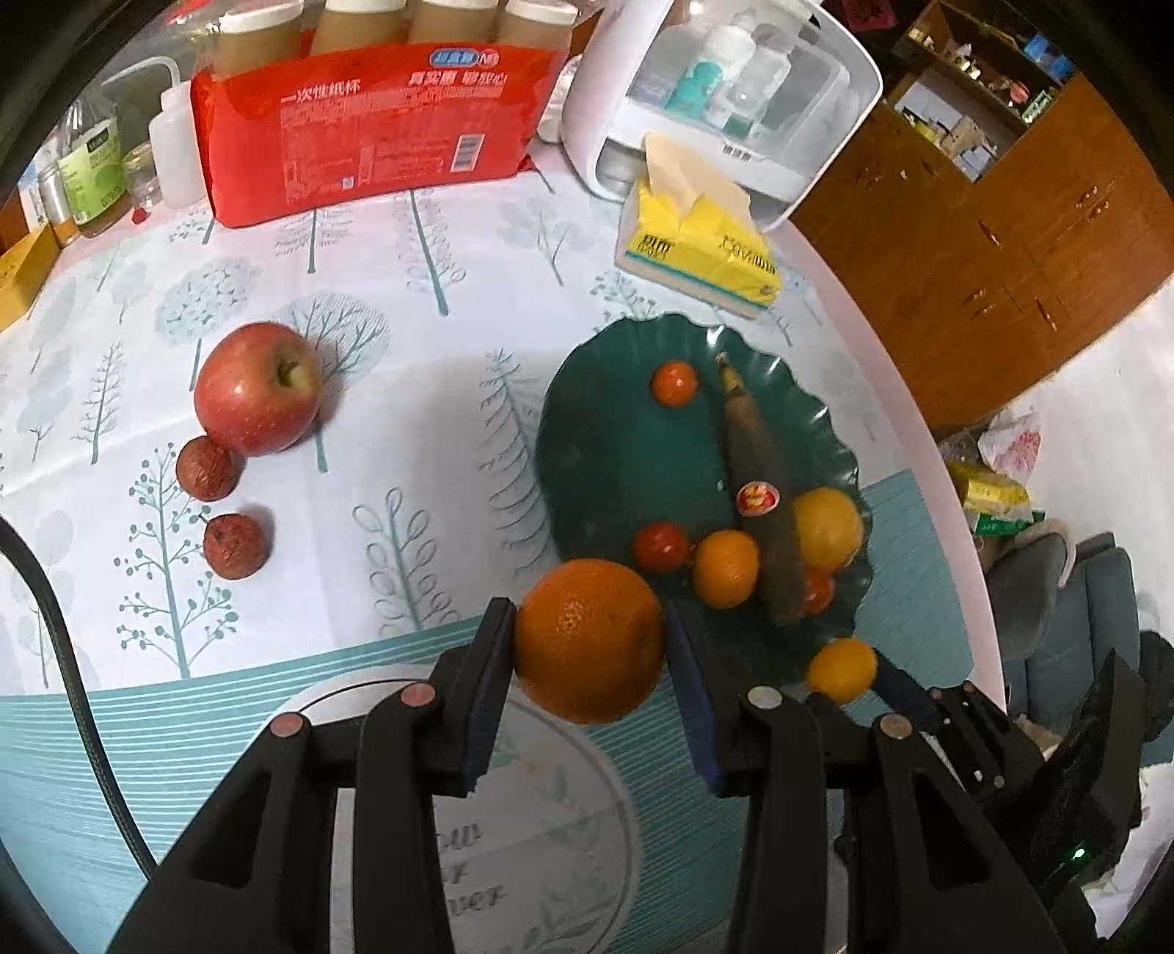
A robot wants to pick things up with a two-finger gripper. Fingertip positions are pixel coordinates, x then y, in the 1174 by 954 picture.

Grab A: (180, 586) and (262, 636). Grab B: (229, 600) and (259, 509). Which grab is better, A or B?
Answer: B

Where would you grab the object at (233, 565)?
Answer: [[215, 599], [266, 505]]

